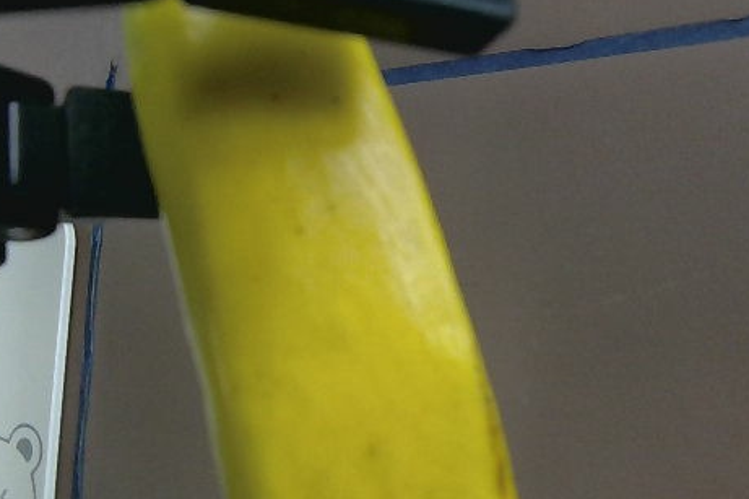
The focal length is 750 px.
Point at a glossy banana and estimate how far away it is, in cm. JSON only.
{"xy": [355, 425], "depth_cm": 11.4}
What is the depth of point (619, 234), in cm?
34.8
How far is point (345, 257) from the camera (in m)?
0.12
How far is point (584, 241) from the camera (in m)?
0.35
